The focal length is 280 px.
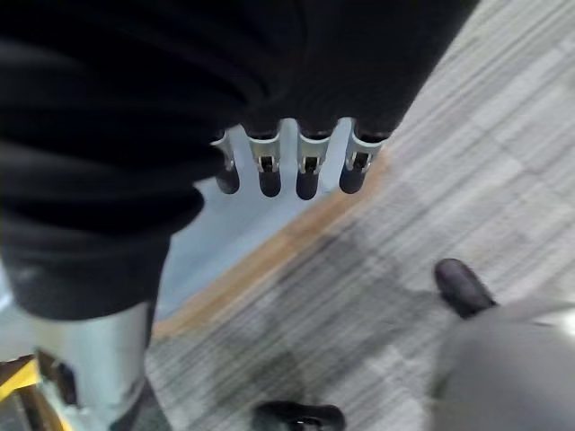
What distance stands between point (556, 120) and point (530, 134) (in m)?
0.058

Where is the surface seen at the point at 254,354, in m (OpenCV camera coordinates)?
(-0.039, 0.257, 0.580)

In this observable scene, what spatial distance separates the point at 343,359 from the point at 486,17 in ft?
2.670

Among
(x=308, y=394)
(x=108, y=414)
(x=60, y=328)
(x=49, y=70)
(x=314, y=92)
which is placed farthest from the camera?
(x=308, y=394)

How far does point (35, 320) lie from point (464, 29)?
888 millimetres

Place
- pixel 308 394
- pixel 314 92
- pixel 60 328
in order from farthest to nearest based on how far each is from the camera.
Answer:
pixel 308 394, pixel 60 328, pixel 314 92

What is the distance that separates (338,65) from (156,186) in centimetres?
5.6

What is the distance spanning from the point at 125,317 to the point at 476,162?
2.289 ft

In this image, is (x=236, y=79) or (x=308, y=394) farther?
(x=308, y=394)

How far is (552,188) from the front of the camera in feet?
1.817

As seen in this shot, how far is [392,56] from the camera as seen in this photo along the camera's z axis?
7.2 cm

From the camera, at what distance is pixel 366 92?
0.269 feet

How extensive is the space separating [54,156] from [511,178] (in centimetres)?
74.0

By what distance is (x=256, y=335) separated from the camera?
587mm

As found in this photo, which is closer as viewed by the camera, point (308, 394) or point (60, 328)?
point (60, 328)

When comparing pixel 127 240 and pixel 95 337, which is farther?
pixel 95 337

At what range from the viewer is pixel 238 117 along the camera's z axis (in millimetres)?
76

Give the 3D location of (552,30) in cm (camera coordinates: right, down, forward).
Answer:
(60.5, -42.9, 59.1)

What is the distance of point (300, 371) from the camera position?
55.8cm

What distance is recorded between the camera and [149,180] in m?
0.069

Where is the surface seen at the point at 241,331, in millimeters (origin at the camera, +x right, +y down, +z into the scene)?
(-68, 216, 594)

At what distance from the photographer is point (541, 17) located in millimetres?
603

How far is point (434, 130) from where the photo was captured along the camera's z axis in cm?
62.0
